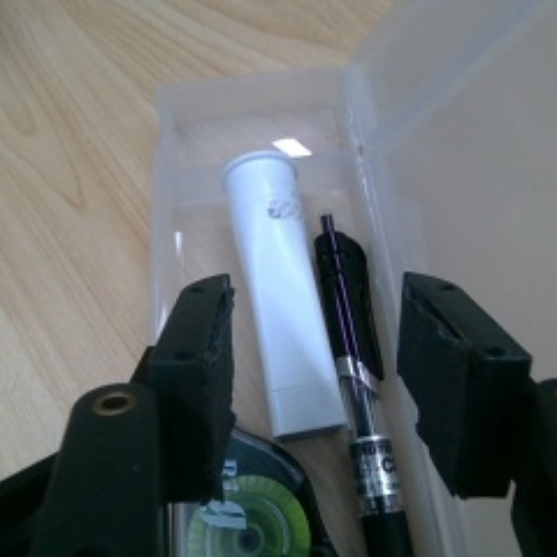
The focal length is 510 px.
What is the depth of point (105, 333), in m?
0.169
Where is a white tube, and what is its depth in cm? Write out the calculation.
Pixel: (284, 288)
Edges: (255, 155), (310, 430)
Apparent size = sqrt((310 - 255)**2 + (430 - 155)**2) = 280 px
Actual size ~ 8.7 cm
Distance = focal length * actual size / apparent size = 510 * 8.7 / 280 = 15.8 cm
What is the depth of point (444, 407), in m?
0.079
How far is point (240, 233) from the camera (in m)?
0.160
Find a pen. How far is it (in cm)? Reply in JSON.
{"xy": [346, 314], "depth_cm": 15.6}
